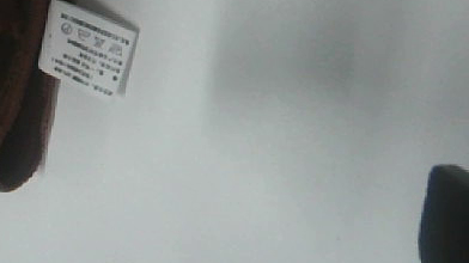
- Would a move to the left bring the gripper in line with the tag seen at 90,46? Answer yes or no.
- yes
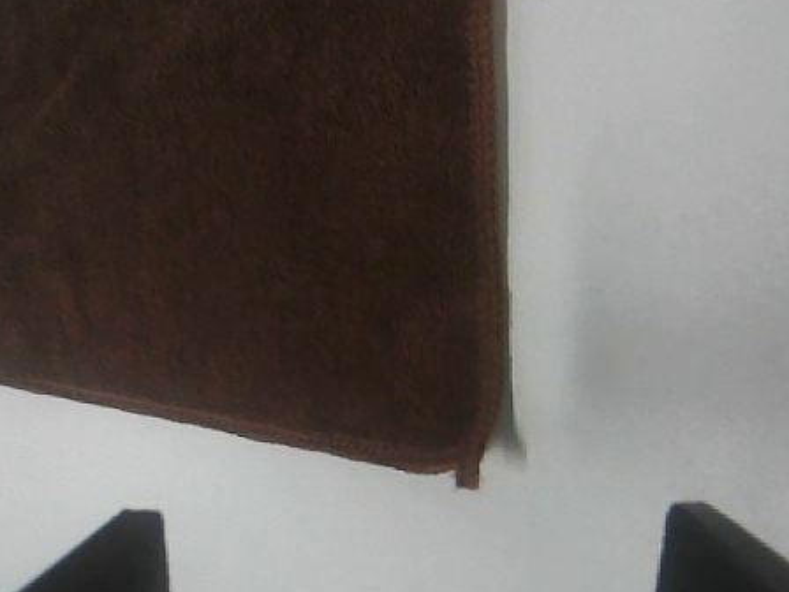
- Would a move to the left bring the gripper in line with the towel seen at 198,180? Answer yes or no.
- yes
